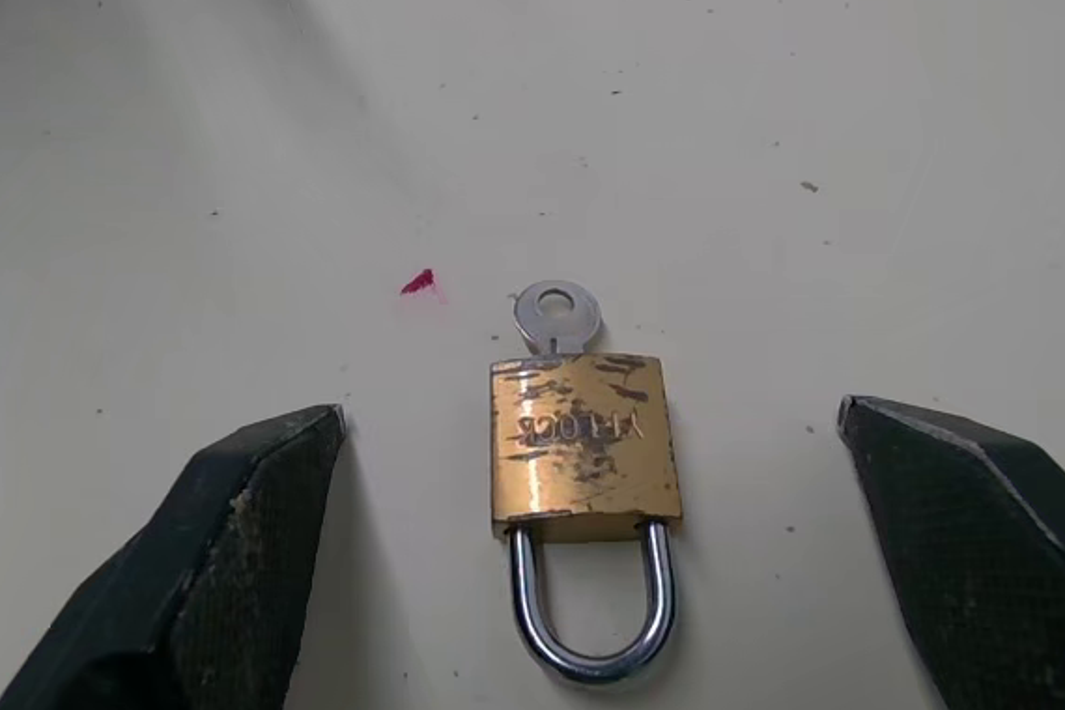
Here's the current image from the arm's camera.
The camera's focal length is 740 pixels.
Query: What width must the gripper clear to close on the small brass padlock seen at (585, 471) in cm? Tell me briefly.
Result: Roughly 2.4 cm.
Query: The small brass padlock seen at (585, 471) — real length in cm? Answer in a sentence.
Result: It comes to about 5.7 cm.
